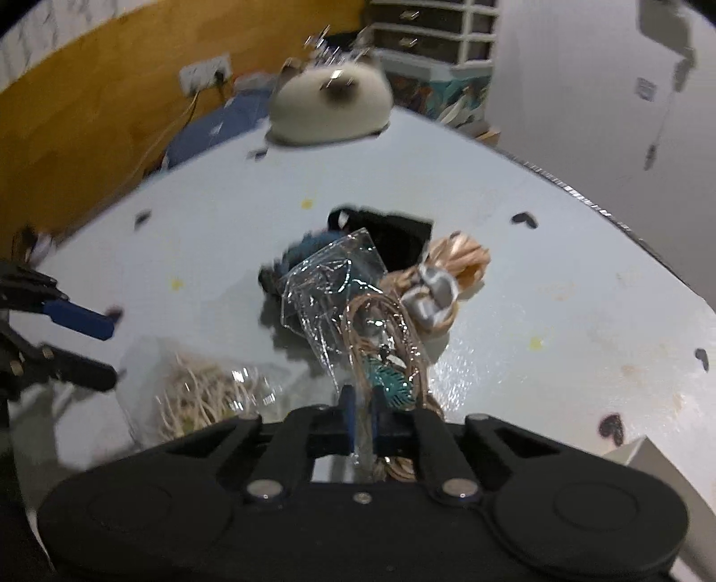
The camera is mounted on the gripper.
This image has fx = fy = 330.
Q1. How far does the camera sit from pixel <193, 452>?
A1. 7.1 centimetres

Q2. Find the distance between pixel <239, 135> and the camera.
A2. 69.0 centimetres

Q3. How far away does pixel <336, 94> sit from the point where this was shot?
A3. 36.3 centimetres

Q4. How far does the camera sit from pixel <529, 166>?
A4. 38.6 centimetres

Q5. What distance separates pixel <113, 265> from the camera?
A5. 30.6 centimetres

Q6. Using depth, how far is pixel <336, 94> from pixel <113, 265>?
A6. 34.7 centimetres

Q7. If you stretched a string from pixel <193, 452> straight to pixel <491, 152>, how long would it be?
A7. 47.5 centimetres

